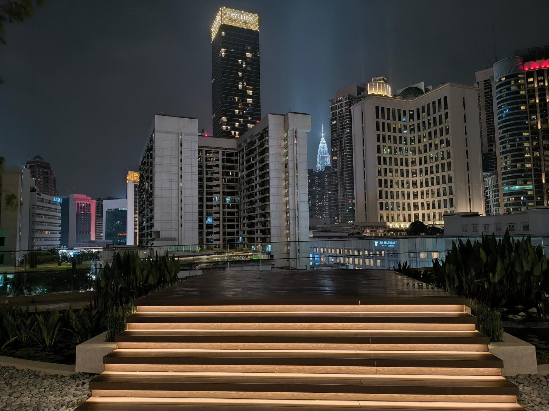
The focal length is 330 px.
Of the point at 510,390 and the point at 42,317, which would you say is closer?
the point at 510,390

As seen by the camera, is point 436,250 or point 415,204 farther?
point 415,204

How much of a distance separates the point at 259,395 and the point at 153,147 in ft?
164

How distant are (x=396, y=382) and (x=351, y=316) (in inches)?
43.4

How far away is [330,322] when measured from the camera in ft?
15.1

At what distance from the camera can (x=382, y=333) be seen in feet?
14.7

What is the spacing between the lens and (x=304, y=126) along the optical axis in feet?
159

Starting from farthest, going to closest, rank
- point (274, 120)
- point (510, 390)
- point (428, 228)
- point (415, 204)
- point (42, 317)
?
1. point (415, 204)
2. point (428, 228)
3. point (274, 120)
4. point (42, 317)
5. point (510, 390)

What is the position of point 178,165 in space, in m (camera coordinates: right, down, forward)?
(-14.38, -6.04, 48.94)

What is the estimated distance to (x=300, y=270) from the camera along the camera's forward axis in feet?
35.8

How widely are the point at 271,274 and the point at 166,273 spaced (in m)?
3.10

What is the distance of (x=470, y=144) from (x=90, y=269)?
76956 millimetres

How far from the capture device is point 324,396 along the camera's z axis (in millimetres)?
3631

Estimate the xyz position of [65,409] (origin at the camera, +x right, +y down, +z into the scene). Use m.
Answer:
(-2.39, 2.34, 3.76)

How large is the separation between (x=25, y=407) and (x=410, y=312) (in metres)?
5.10

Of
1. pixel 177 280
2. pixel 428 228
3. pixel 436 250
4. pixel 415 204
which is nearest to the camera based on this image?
pixel 177 280

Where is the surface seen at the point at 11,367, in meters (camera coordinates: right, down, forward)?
(-3.95, 2.43, 4.92)

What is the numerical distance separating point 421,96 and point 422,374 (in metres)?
83.0

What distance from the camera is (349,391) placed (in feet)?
12.0

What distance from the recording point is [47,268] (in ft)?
37.2

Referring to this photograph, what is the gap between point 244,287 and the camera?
22.0 feet

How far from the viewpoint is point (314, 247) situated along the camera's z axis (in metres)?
38.7

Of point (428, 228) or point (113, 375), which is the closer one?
point (113, 375)
